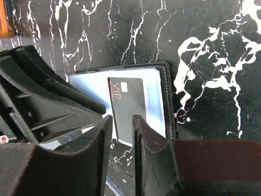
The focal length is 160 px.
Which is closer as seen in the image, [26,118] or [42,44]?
[26,118]

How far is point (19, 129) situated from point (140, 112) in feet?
0.445

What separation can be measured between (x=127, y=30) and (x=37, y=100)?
0.398 feet

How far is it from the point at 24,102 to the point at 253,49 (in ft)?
0.679

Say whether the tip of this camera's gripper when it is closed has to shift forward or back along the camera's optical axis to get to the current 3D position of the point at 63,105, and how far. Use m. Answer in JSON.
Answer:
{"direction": "forward", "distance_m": 0.027}

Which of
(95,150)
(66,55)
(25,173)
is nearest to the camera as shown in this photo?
(25,173)

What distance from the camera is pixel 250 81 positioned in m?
0.113

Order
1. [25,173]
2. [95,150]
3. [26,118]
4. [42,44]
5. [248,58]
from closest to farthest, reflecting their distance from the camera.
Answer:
[25,173]
[95,150]
[248,58]
[26,118]
[42,44]

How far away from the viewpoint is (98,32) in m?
0.198

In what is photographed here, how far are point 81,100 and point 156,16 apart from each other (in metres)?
0.129

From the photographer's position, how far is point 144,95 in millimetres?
165

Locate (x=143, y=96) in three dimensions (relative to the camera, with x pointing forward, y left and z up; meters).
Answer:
(0.166, -0.013, 0.003)

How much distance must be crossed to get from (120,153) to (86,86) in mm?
114

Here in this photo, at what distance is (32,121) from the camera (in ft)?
0.577

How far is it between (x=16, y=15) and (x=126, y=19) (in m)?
0.328

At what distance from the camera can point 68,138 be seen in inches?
14.88

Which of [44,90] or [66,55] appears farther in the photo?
[66,55]

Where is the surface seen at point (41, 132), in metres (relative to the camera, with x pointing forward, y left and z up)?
(0.187, 0.106, -0.039)

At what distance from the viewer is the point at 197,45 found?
12.9cm

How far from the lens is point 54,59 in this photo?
295 millimetres

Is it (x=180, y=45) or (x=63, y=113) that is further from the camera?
(x=63, y=113)

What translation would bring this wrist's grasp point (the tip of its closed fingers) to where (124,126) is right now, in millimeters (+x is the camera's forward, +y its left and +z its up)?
(52, 0, -16)

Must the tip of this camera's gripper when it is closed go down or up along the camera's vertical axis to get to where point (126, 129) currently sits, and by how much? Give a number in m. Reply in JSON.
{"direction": "down", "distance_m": 0.020}

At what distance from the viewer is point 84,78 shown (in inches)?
8.65

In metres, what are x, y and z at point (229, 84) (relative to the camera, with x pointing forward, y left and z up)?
(0.122, -0.076, 0.011)

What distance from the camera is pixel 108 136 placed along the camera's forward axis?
120 mm

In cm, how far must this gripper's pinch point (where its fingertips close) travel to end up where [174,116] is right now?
5.5
